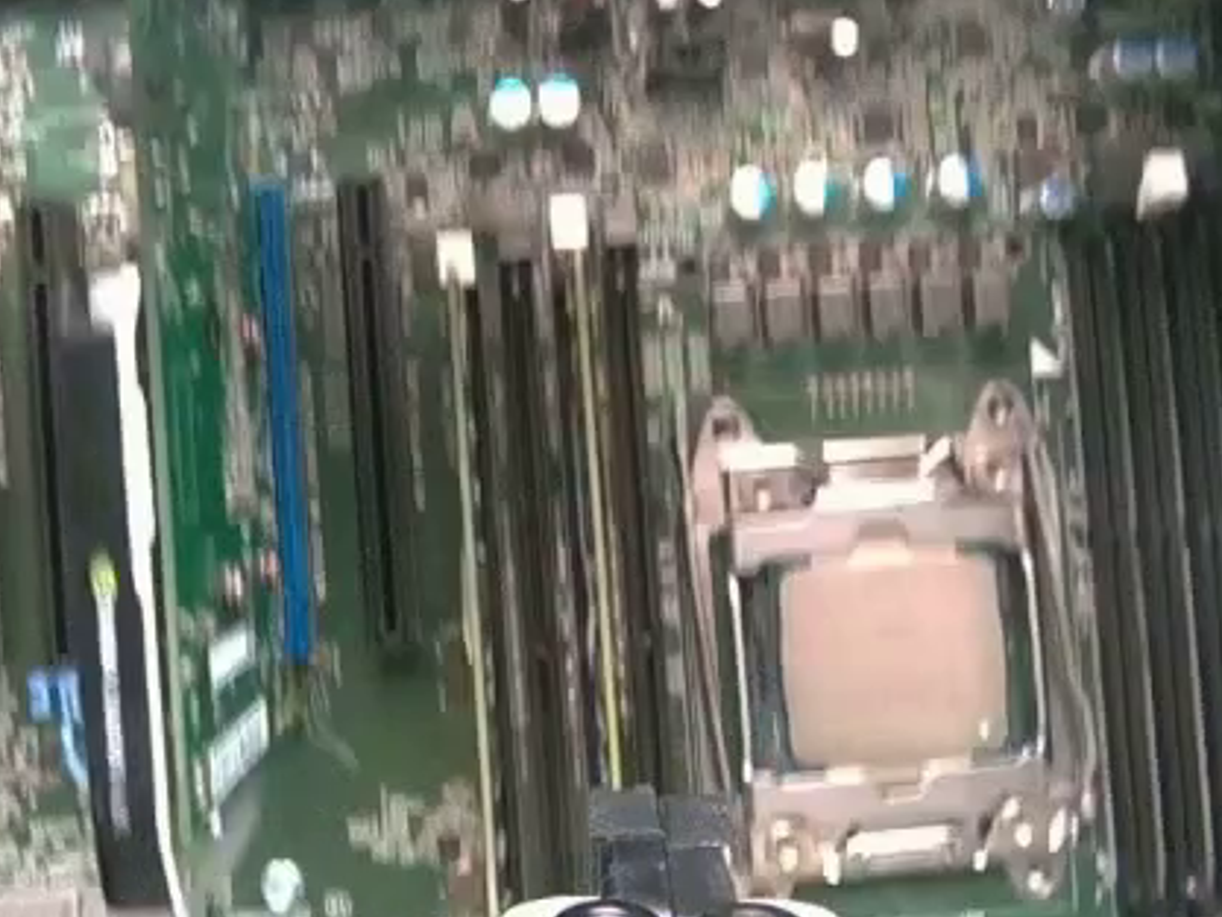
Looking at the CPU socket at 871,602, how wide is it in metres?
around 0.063 metres

